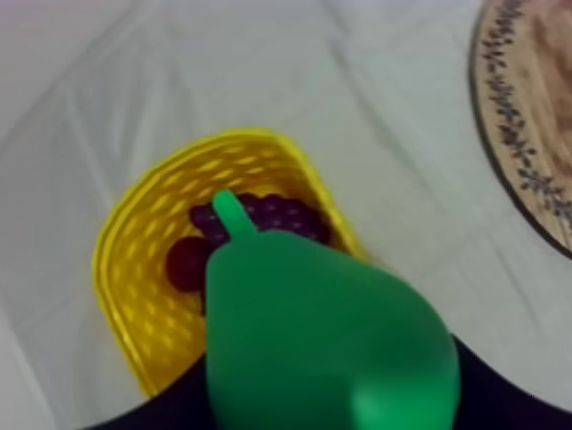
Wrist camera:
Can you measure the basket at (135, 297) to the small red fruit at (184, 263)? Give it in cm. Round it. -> about 5cm
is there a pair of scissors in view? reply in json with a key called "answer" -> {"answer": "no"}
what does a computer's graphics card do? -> it handles the work of drawing images and video for the screen.
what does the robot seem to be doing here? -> it seems to be holding a green toy fruit over a basket, either putting it in or taking it out.
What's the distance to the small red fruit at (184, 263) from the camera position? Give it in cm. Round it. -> about 35cm
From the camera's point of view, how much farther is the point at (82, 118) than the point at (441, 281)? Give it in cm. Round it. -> about 12cm
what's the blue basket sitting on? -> the basket is yellow, and it's on a white cloth
